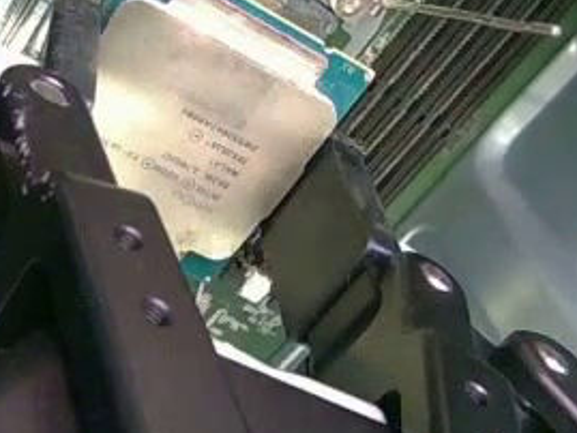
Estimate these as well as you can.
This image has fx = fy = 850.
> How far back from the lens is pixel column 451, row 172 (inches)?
11.8 inches
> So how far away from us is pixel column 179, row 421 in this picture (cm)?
6.7 centimeters
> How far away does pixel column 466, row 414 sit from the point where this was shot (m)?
0.095 meters
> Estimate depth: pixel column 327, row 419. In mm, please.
91 millimeters
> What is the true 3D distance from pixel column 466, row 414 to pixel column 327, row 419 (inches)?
0.6 inches
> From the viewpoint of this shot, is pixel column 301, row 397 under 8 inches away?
Yes
